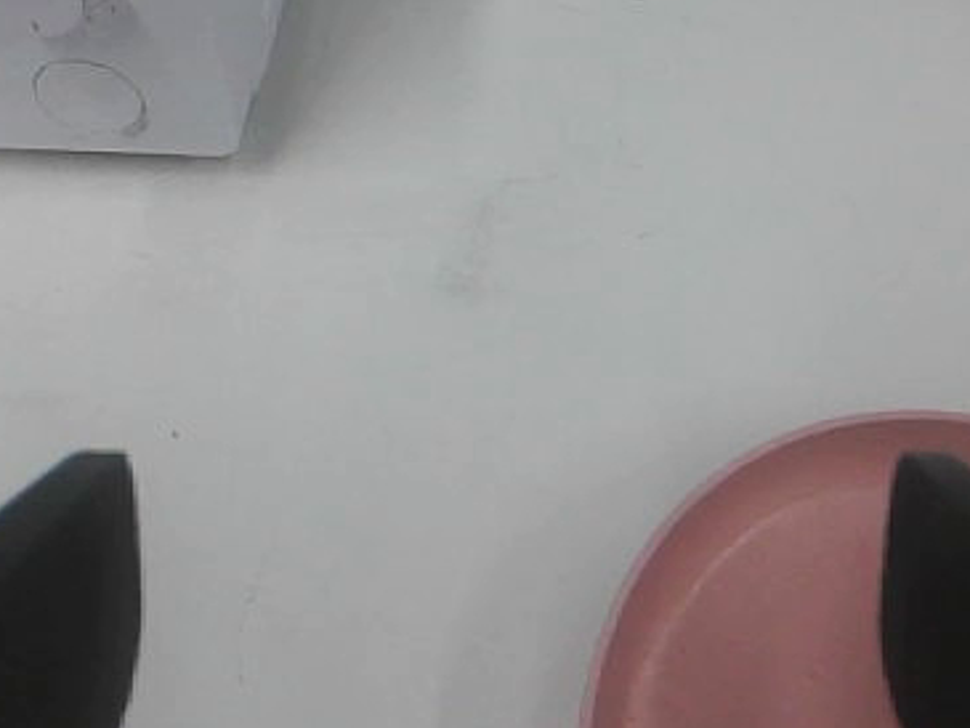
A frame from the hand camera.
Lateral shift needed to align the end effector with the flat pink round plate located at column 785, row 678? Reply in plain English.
In the left-right direction, the flat pink round plate located at column 785, row 678 is displaced from the claw by 7.7 centimetres to the right.
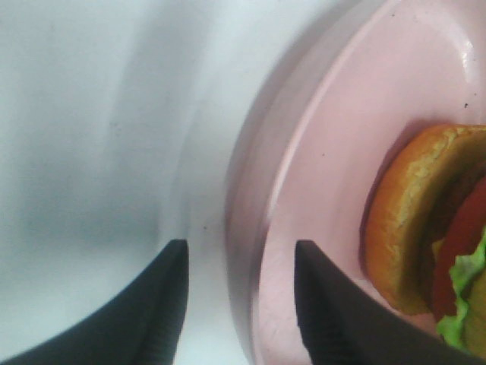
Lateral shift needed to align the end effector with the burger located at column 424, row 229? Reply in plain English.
In the left-right direction, the burger located at column 424, row 229 is displaced from the claw by 8.7 centimetres to the right.
